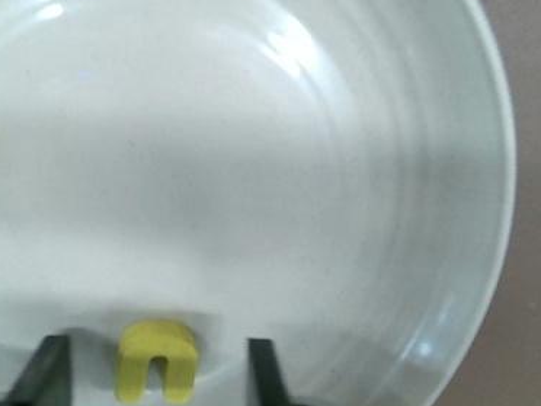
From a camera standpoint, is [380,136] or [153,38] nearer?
[153,38]

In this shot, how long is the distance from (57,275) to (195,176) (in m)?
0.05

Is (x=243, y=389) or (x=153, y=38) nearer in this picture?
(x=153, y=38)

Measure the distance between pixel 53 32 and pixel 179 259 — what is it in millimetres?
70

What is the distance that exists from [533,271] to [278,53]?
12.0 cm

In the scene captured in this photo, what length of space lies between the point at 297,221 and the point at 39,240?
0.07 meters

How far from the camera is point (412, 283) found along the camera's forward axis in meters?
0.17

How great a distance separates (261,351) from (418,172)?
0.07m

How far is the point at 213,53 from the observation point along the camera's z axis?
0.14 metres

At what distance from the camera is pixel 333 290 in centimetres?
17.3

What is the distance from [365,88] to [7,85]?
0.305 feet

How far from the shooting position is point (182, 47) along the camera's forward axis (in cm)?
14.0

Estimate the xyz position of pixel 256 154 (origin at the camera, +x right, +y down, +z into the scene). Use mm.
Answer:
(-4, -13, 155)

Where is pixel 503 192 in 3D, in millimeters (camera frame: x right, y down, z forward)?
(62, -3, 159)

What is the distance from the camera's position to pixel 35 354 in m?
0.14

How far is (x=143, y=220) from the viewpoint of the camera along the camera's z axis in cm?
15.2

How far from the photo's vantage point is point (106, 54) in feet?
0.44

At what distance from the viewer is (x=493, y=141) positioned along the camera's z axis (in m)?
0.15

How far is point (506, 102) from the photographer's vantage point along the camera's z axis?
14.8 cm

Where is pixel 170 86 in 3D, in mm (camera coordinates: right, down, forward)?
(-26, -30, 143)
